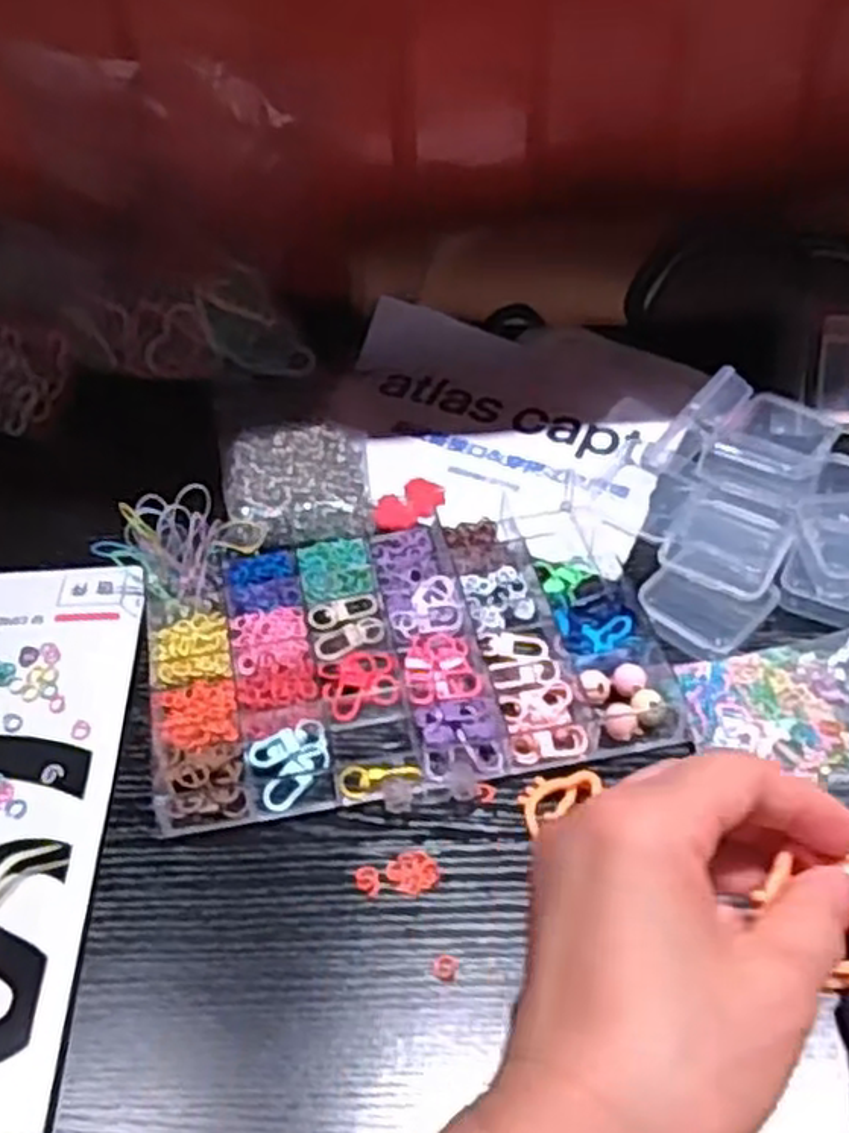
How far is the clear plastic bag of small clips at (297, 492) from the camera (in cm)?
50.6
